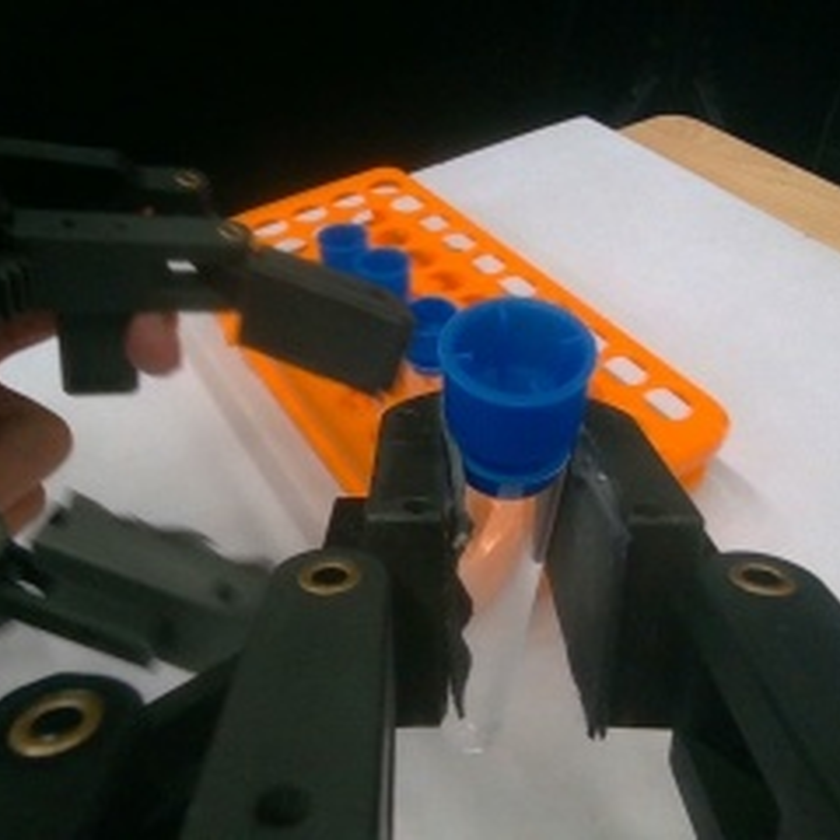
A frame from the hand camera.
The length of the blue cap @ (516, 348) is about 2.0 cm.
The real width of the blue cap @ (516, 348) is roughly 1.3 cm.
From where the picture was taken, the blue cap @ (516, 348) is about 7.2 cm away.
